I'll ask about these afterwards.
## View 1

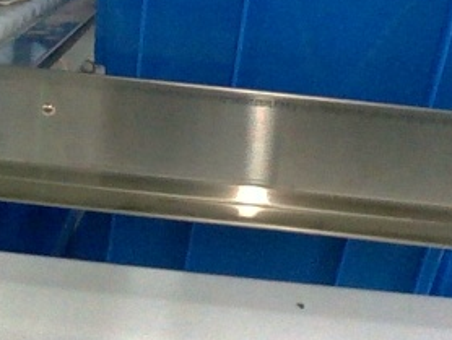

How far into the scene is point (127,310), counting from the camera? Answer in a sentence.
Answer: In camera coordinates, point (127,310) has a depth of 49.1cm.
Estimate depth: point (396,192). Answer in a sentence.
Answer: Point (396,192) appears at a camera distance of 45.2cm.
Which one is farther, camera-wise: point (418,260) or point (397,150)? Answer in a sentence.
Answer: Depth comparison of point (418,260) and point (397,150): the farther is point (418,260).
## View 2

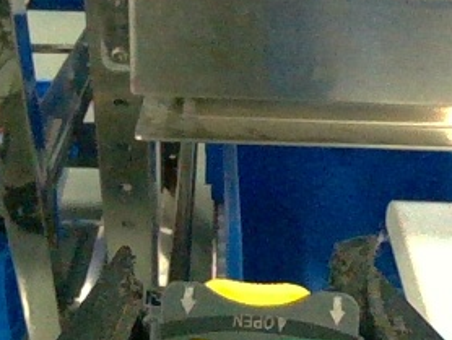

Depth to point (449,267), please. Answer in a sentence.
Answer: The range from the camera to point (449,267) is 44.9cm.
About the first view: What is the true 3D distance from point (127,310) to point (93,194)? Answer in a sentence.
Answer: Point (127,310) and point (93,194) sit about 9.8cm from each other.
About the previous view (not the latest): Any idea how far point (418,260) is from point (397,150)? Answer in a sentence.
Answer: The straight-line distance between point (418,260) and point (397,150) is 42.8cm.
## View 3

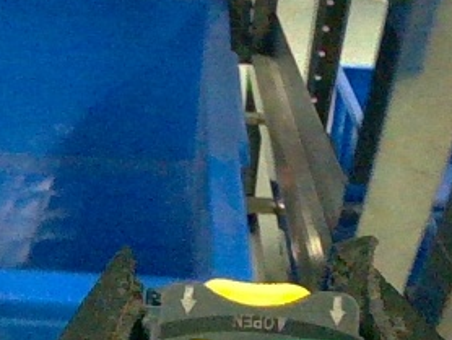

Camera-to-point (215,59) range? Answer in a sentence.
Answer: The distance between the lens and point (215,59) is 44.0cm.
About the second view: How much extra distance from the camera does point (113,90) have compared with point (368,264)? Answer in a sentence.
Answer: Depth-wise, point (113,90) exceeds point (368,264) by 44.3cm.
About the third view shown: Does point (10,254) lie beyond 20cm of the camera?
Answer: yes
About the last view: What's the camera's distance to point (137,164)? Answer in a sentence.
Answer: Judging by eye, point (137,164) is 61.0cm from the camera.
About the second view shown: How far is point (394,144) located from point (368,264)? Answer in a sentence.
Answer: The Euclidean distance from point (394,144) to point (368,264) measures 32.5cm.
